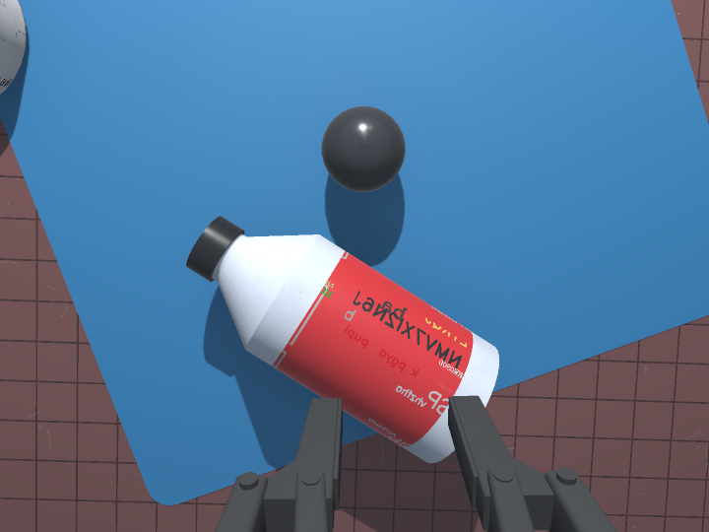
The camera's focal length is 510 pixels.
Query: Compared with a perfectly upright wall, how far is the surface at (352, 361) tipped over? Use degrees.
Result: 82
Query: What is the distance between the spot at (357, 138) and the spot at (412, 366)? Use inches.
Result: 4.2
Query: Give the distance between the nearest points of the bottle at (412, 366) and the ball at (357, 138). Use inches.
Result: 1.1
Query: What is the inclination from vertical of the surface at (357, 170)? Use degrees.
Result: 51
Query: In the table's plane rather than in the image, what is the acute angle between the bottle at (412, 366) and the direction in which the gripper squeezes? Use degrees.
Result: 34
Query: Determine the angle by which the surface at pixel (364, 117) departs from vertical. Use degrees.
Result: 54
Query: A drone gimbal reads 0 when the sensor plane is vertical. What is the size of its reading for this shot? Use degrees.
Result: 86
